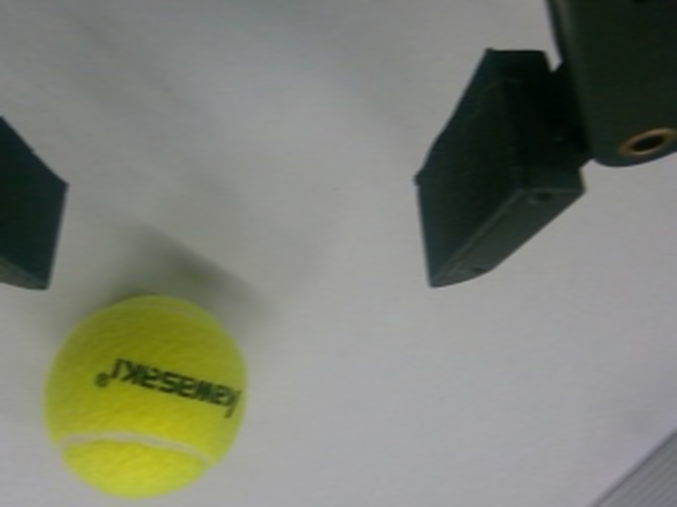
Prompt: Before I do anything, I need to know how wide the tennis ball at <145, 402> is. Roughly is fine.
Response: ~60 millimetres.

